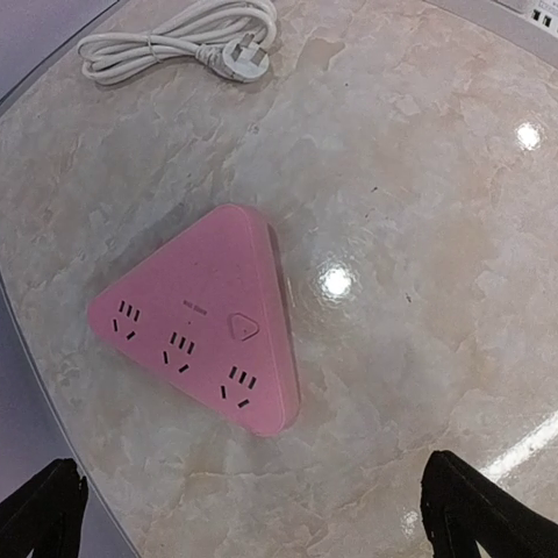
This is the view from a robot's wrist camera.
tool tip to the white adapter at column 553, row 29 (millimetres):
336
